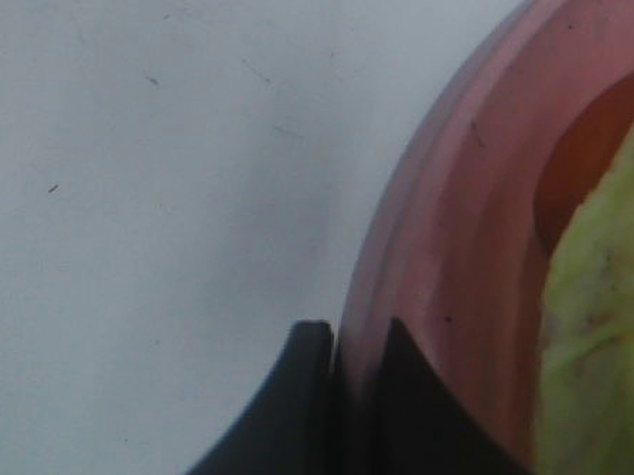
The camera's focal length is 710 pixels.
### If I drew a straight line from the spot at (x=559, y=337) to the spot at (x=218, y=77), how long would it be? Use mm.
187 mm.

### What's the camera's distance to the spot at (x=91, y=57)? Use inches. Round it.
11 in.

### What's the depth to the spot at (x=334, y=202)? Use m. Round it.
0.30 m.

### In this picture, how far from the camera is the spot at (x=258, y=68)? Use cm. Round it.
29 cm.

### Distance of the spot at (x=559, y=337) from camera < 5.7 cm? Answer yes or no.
No.

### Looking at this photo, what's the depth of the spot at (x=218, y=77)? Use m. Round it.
0.28 m.

